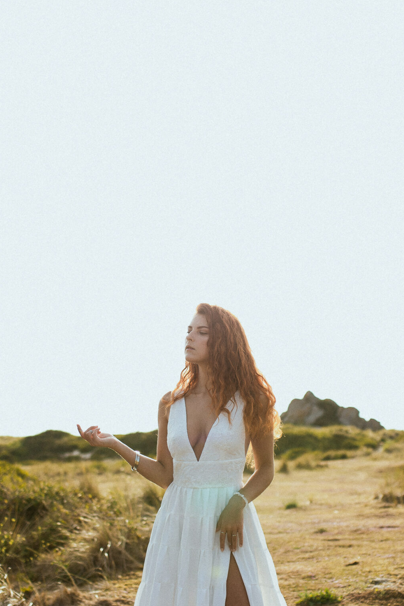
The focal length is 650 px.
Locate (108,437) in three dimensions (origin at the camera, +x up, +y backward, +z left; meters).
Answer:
(-0.73, -3.46, 0.50)

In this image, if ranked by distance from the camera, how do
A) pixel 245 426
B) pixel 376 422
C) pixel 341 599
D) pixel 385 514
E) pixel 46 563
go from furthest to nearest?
pixel 376 422
pixel 385 514
pixel 46 563
pixel 341 599
pixel 245 426

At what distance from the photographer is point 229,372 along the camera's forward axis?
3.47 m

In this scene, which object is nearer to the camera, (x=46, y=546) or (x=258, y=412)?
(x=258, y=412)

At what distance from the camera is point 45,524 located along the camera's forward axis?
9.14m

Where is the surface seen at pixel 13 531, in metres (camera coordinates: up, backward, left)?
(-3.20, -8.92, 2.61)

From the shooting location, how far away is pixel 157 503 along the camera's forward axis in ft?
35.0

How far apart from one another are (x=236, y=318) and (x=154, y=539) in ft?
4.16

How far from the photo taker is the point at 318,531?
31.9ft

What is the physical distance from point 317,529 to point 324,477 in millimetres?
11537

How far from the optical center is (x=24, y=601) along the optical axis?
6300 mm

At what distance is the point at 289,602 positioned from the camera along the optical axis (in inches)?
241

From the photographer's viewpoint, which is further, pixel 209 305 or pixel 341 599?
pixel 341 599

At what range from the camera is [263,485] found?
3426 mm

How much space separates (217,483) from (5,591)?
13.7ft

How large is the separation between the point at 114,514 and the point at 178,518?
6518 millimetres

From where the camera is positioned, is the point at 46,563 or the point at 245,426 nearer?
the point at 245,426

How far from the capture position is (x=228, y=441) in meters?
3.33

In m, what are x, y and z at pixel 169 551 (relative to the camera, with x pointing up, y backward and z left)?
(-1.28, -3.26, 0.17)

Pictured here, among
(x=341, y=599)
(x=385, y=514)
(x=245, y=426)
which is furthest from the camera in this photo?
(x=385, y=514)

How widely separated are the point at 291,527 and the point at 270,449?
747 cm

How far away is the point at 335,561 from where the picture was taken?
7.42 meters

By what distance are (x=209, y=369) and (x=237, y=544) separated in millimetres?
910
